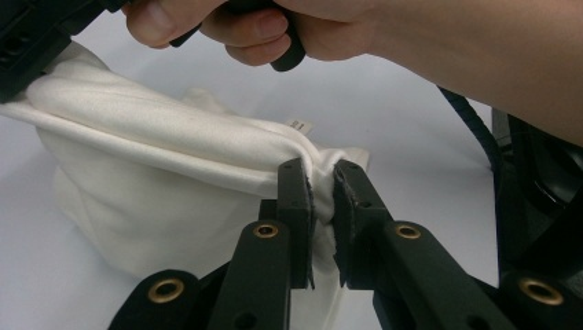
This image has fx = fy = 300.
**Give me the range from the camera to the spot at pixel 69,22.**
Approx. 10.5 centimetres.

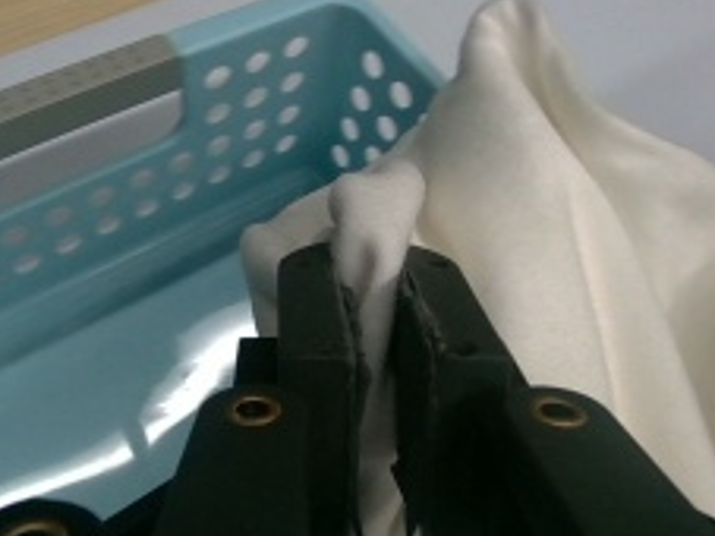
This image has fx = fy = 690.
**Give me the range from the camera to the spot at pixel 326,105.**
Approx. 25.2 centimetres.

